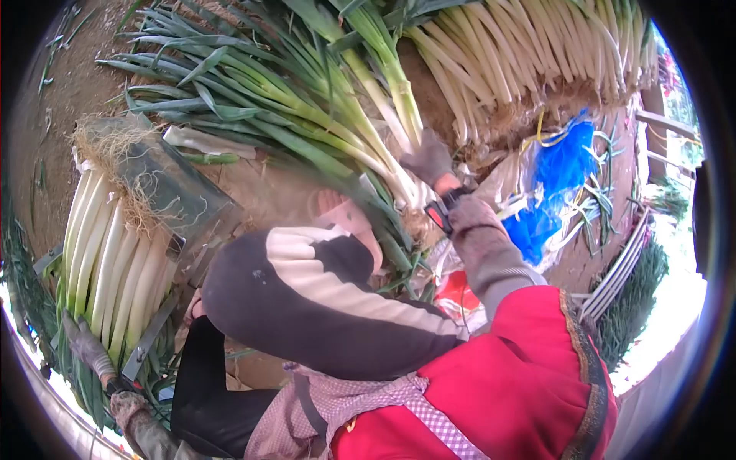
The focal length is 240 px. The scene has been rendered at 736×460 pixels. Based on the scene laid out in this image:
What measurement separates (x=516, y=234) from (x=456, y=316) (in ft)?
1.307

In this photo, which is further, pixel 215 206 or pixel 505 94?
pixel 505 94

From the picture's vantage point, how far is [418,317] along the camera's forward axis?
0.280m

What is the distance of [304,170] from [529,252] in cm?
86.0

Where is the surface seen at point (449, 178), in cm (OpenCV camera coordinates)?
(17.6, -7.7, 40.0)

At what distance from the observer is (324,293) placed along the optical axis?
0.199 metres

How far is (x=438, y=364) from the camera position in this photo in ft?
0.697

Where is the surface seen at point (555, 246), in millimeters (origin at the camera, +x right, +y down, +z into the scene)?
(968, 124, 806)

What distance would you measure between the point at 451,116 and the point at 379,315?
545mm

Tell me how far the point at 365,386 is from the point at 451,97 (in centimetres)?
62.9

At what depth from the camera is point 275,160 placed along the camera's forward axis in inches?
20.26

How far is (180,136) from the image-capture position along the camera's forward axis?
433 mm

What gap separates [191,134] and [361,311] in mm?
540

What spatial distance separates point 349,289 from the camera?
0.736 ft

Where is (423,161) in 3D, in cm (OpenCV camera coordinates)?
(13.3, -11.1, 41.7)

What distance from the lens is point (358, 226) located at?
54.0 cm

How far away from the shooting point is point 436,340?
0.276m

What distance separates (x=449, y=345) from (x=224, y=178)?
583mm

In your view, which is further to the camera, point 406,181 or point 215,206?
point 406,181

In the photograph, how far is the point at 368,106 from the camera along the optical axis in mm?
507
